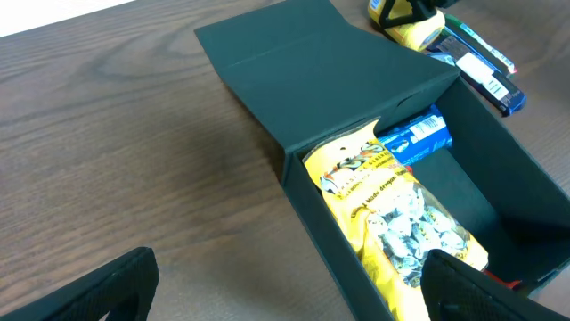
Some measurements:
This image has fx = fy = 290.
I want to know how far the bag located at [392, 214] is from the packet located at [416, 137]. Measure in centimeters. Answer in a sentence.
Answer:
The estimated distance from the packet located at [416, 137] to the bag located at [392, 214] is 10.7 cm.
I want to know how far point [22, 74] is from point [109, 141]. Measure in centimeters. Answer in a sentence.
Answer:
The estimated distance from point [109, 141] to point [22, 74] is 14.4 cm.
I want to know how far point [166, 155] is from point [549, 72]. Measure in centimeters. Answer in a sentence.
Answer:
The estimated distance from point [549, 72] to point [166, 155] is 54.4 cm.
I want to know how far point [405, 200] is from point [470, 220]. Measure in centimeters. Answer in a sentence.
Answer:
The estimated distance from point [470, 220] to point [405, 200] is 13.1 cm.
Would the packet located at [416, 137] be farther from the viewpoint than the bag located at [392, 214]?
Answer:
yes
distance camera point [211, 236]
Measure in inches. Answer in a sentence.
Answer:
The camera is separated from point [211, 236] by 11.2 in.
